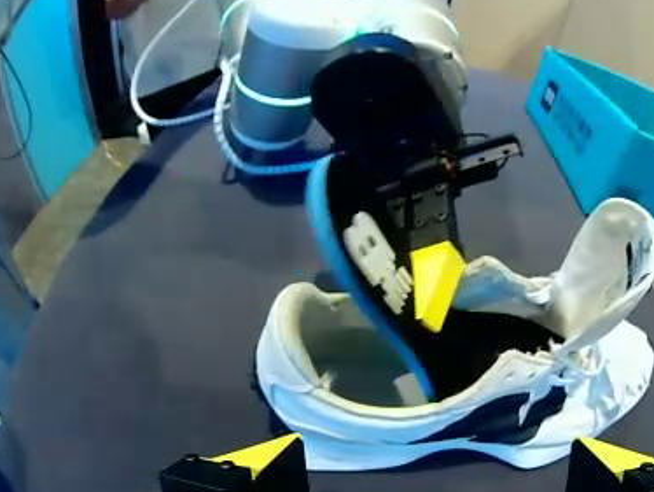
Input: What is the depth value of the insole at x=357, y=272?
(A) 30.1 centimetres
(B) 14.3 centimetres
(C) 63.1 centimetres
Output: (B)
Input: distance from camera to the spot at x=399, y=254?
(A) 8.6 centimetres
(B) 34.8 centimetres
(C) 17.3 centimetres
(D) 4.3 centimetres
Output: (C)
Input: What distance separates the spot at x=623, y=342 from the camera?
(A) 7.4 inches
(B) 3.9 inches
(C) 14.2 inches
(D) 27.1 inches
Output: (A)
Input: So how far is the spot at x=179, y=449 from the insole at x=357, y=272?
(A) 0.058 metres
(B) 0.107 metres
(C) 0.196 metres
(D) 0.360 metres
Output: (C)
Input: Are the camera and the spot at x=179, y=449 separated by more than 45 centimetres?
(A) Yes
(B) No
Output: (B)
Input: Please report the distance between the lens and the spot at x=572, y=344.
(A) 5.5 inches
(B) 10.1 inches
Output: (A)
